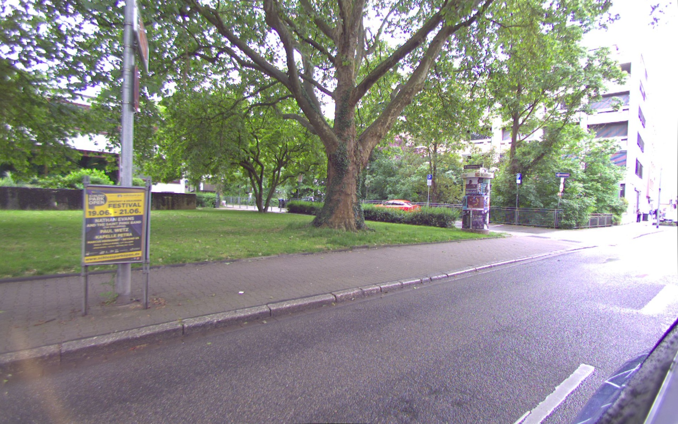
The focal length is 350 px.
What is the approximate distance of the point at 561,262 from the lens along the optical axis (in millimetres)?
9773

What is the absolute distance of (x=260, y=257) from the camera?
8.06 meters

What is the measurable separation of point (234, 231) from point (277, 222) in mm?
4360

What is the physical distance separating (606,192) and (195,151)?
30545 millimetres

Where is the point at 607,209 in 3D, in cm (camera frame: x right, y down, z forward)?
(2188, 11, 2803)

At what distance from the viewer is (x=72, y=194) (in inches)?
837

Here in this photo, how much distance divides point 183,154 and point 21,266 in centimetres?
1685

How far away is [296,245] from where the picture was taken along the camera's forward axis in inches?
369

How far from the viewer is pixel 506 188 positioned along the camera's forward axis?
25.4 metres

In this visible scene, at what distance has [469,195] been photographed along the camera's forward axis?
1649 cm

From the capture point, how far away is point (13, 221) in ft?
41.0

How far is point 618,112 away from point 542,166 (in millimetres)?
21687

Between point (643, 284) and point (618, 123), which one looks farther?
point (618, 123)

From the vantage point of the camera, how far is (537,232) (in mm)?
19016

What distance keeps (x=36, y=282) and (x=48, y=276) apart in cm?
32

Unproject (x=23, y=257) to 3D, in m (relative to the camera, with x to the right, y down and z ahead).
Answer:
(-5.69, 0.86, 6.41)

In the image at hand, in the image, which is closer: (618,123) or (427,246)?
(427,246)

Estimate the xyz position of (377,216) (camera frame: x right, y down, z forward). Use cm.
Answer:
(300, 56, 2424)

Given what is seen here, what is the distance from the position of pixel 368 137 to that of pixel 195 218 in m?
8.92

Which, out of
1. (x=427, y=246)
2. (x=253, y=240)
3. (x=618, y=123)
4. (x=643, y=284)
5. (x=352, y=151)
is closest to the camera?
(x=643, y=284)

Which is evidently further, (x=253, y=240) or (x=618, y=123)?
(x=618, y=123)

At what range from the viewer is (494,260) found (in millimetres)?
9315

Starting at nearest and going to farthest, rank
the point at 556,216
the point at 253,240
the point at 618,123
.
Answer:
the point at 253,240 < the point at 556,216 < the point at 618,123
